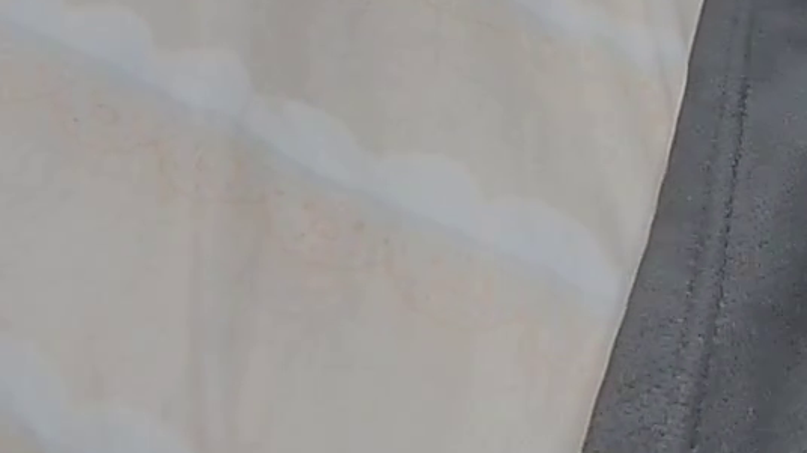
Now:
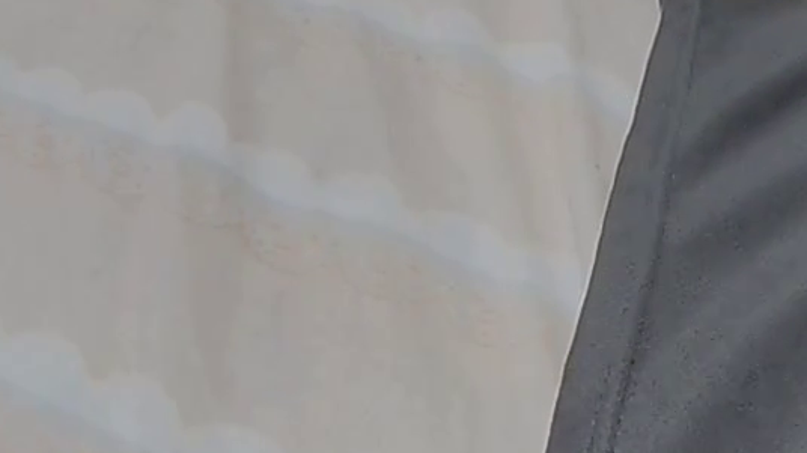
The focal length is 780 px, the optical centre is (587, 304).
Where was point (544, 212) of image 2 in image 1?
out of view
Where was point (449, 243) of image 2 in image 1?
out of view
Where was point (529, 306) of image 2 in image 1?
[603, 51]
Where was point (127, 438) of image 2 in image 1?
[189, 100]
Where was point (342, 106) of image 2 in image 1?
out of view
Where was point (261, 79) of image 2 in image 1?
out of view
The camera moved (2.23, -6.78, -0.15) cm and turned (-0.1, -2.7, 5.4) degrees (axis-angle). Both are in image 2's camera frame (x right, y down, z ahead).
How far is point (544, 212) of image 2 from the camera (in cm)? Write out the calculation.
Same point in image 1: out of view, so can't triangulate
Depth ~ 21.7 cm
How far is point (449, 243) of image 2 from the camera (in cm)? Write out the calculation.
Same point in image 1: out of view, so can't triangulate
Depth ~ 20.6 cm
